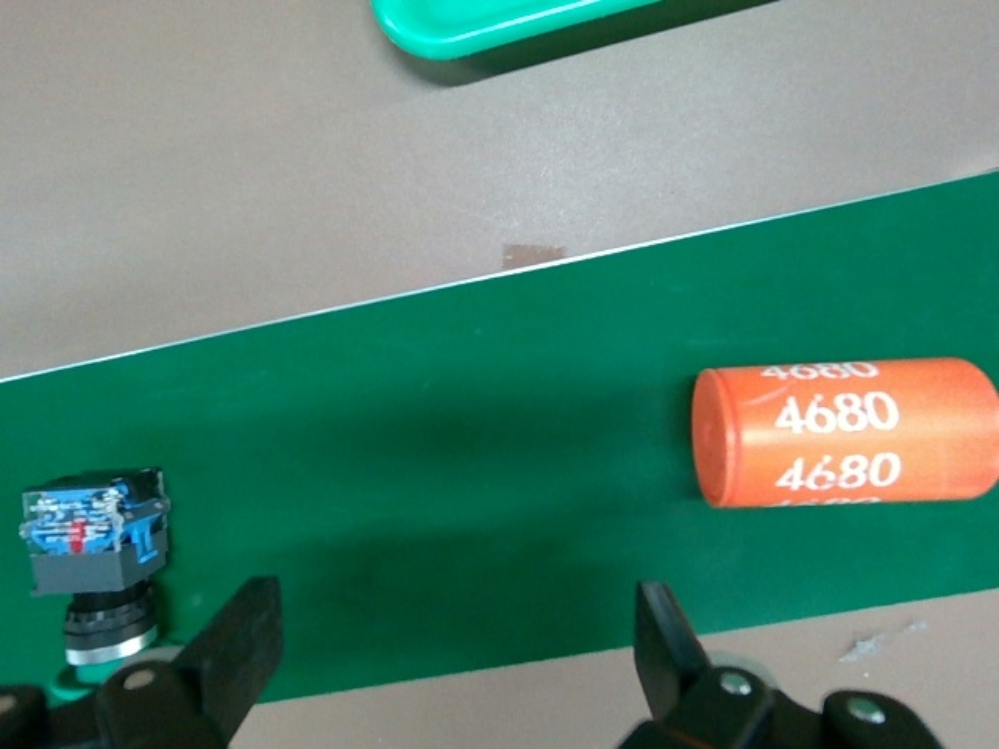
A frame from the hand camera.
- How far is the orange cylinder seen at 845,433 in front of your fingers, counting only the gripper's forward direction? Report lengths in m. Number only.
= 0.016
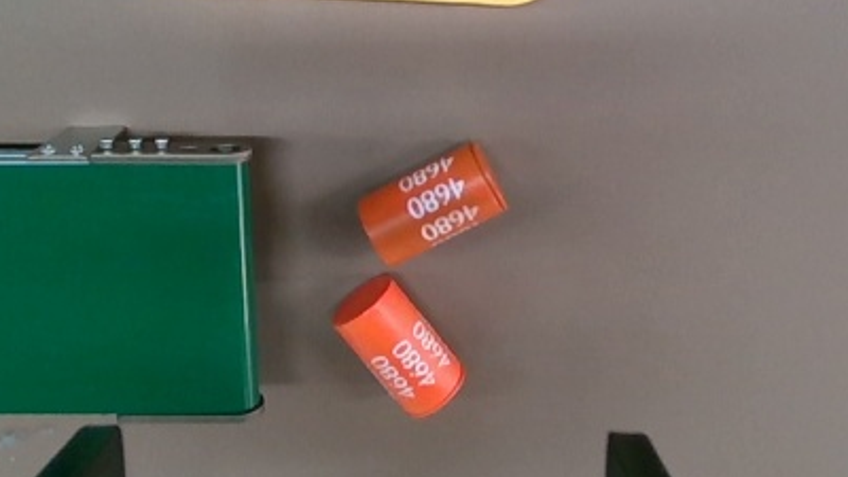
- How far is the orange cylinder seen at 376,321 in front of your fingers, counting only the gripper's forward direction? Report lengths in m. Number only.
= 0.320
